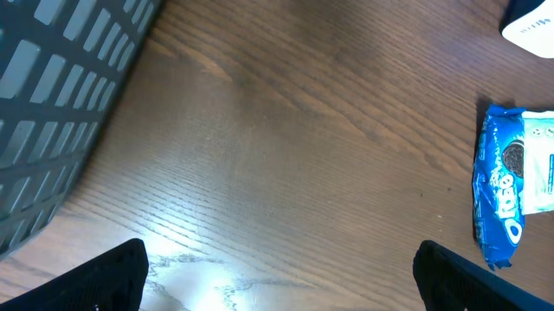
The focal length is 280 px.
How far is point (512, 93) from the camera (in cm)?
36.0
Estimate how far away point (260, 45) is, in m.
0.293
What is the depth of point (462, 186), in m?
0.353
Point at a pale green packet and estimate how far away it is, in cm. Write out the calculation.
Location: (537, 120)
Edges: (537, 112), (537, 212)
Size in pixels = 212 − 112 = 100 px
True size ≈ 12.5 cm
Depth = focal length × true size ÷ size in pixels = 280 × 12.5 ÷ 100 = 35.0 cm
